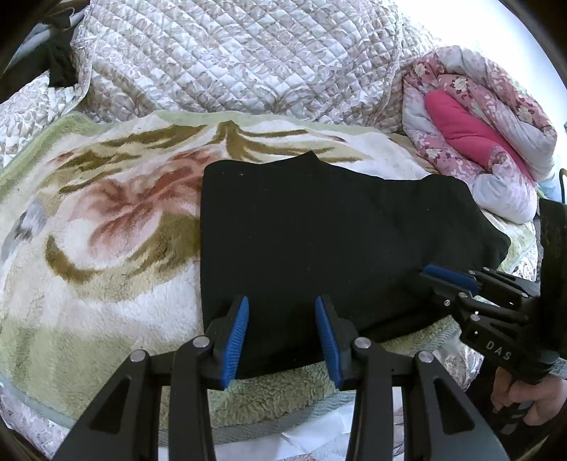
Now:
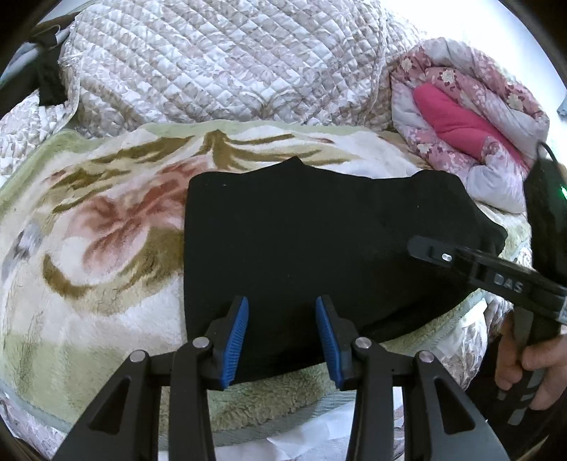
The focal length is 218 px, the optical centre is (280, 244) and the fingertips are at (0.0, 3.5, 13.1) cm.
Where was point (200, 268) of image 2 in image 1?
[215, 257]
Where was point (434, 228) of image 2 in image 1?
[440, 233]
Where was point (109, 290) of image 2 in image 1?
[117, 276]
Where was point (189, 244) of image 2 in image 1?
[205, 232]
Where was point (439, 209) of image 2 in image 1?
[447, 213]
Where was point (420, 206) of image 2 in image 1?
[429, 209]
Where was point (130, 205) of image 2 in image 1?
[140, 190]
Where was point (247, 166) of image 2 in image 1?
[260, 158]
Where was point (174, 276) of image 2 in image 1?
[188, 263]
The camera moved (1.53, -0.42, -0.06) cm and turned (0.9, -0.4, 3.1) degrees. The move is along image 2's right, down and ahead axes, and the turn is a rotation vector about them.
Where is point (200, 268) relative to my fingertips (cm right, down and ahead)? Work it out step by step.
Match in image 1: (215, 257)
Lens distortion: too large to triangulate
Depth by eye ≈ 14.2 cm
Right of the camera ≈ -5.5 cm
Down from the camera ≈ 1.7 cm
From the fingertips = (right, down, depth) − fingertips = (-5.5, 1.7, 14.2) − (0.0, 3.5, 13.1) = (-5.5, -1.8, 1.1) cm
If I closed now, would that point be between the fingertips? no
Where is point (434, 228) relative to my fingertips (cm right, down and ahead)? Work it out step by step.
Match in image 1: (440, 233)
Lens distortion: too large to triangulate
Depth by eye ≈ 21.3 cm
Right of the camera ≈ 18.4 cm
Down from the camera ≈ -1.8 cm
From the fingertips = (right, down, depth) − fingertips = (18.4, -1.8, 21.3) − (0.0, 3.5, 13.1) = (18.4, -5.3, 8.2) cm
If I closed now, would that point be between the fingertips? no
